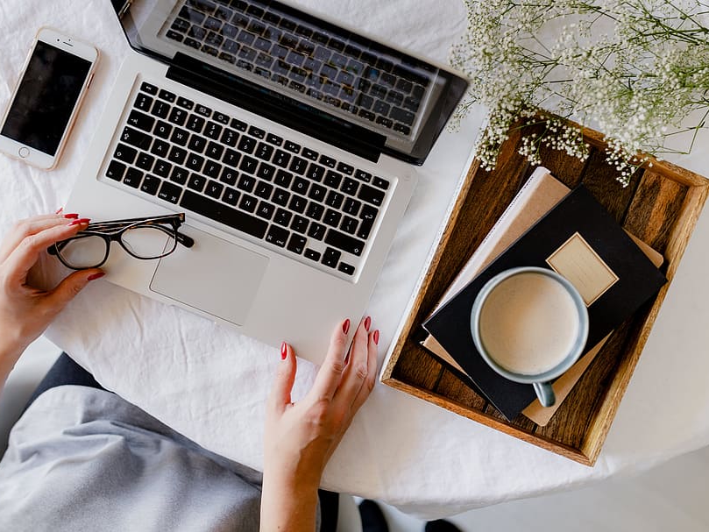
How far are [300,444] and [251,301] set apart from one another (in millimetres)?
201

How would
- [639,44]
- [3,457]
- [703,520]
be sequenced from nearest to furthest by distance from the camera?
[639,44] → [3,457] → [703,520]

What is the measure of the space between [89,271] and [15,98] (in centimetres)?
27

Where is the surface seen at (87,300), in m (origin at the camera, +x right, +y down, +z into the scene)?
(-0.37, 0.05, 0.82)

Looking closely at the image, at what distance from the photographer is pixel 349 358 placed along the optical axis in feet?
2.60

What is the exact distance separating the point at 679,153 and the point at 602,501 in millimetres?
909

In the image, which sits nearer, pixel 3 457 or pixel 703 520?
pixel 3 457

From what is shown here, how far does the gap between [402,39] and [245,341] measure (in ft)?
1.53

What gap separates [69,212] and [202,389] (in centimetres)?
30

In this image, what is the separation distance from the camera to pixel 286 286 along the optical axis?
790mm

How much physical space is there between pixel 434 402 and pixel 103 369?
1.51 feet

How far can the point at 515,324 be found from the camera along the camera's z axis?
697 millimetres

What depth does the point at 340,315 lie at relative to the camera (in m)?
0.79

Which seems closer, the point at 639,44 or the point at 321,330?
the point at 639,44

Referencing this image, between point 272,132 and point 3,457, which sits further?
point 3,457

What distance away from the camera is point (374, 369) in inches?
31.2

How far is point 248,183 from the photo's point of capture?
0.79 m

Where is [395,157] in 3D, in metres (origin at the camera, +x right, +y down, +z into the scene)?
(0.05, -0.14, 0.78)

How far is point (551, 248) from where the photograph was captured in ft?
2.34

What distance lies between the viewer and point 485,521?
1.32 m

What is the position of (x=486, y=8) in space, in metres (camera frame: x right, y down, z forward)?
(0.16, -0.30, 0.69)

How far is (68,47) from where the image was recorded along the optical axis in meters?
0.81

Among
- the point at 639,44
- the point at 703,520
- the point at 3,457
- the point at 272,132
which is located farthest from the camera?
the point at 703,520
